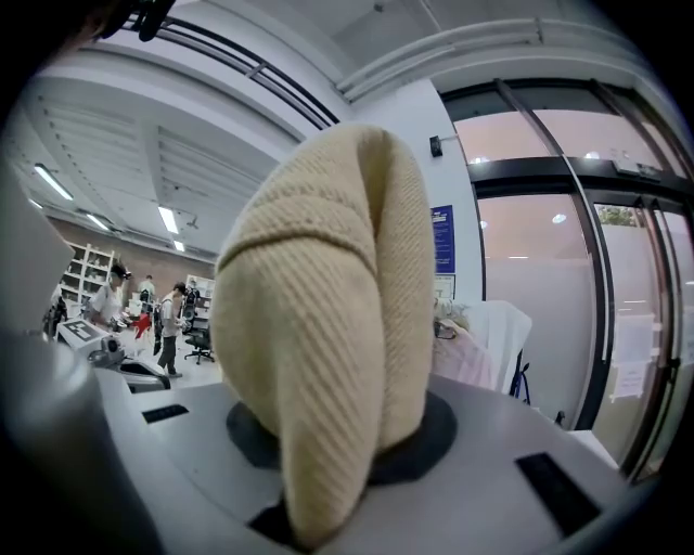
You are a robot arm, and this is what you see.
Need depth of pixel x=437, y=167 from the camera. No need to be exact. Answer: The camera is 98 cm from pixel x=437, y=167.
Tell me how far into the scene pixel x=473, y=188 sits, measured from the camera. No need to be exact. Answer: It's about 97 cm away.
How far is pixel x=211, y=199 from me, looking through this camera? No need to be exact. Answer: It's roughly 179 cm from the lens.
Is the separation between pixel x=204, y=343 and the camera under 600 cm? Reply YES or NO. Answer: YES
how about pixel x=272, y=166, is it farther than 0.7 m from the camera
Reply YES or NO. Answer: YES
